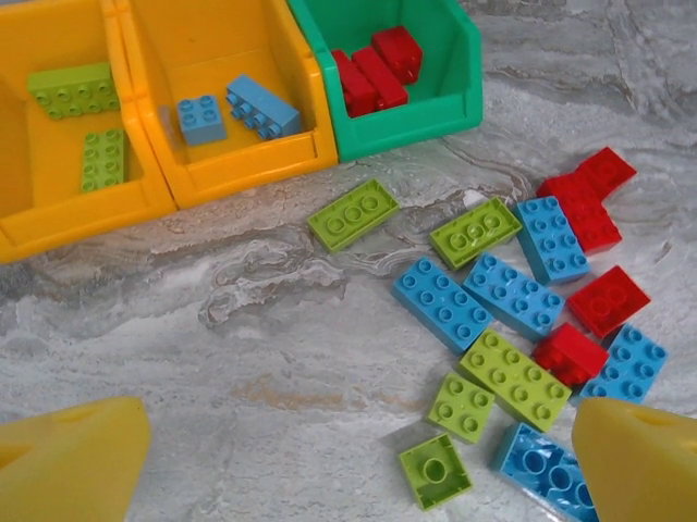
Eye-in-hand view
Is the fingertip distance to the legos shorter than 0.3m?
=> yep
